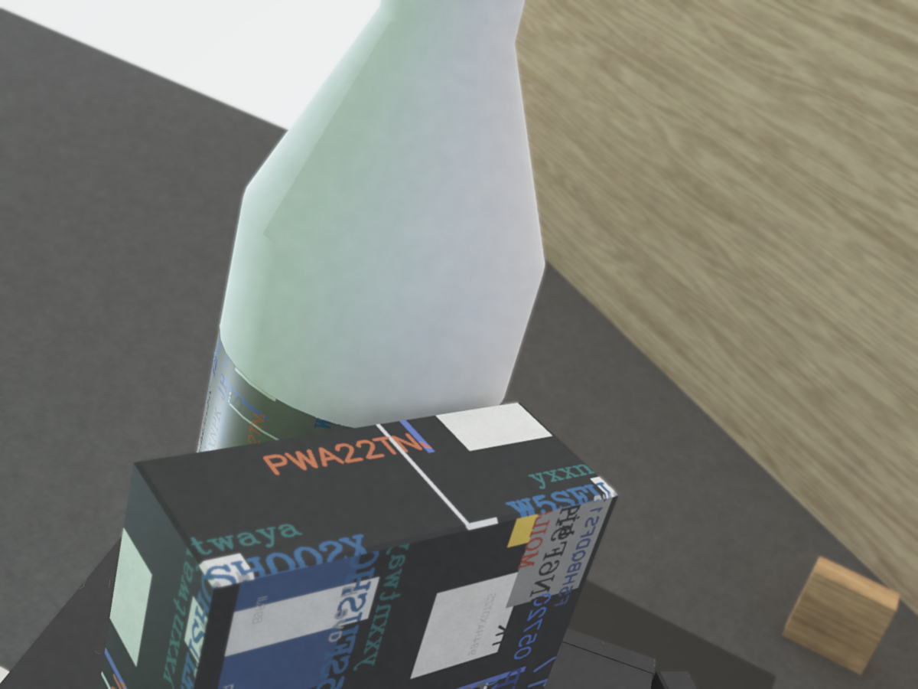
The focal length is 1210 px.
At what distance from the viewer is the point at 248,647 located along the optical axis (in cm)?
22.4

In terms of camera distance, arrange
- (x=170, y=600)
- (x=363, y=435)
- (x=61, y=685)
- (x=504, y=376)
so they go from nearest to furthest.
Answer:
(x=170, y=600) → (x=363, y=435) → (x=504, y=376) → (x=61, y=685)

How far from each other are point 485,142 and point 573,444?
3.374 meters

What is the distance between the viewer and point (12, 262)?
3.706 m

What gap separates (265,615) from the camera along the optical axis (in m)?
0.222

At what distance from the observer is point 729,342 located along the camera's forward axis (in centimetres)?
389.2

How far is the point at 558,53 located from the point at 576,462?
4.559m

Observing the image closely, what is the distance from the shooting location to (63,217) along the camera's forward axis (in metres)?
4.049

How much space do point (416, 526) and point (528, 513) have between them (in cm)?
2.7

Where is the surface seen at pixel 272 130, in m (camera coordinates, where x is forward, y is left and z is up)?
(5.253, 0.808, 0.927)

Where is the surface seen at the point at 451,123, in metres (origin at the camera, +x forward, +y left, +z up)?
(0.264, 0.002, 0.048)

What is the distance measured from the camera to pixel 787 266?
3.666m

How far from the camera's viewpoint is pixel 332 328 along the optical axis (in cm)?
27.2

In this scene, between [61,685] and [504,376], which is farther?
[61,685]

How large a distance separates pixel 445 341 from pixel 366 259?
0.027m

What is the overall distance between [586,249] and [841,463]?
140.6 cm

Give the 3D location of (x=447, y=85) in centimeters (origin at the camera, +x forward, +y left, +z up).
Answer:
(26.3, 0.2, 5.6)

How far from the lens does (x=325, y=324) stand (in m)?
0.272

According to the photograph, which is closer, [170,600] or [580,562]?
[170,600]

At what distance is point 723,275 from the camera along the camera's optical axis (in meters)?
3.909

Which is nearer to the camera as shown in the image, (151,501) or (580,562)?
(151,501)

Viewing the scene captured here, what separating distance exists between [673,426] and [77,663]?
3556 mm

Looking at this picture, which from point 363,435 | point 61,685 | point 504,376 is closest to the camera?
point 363,435
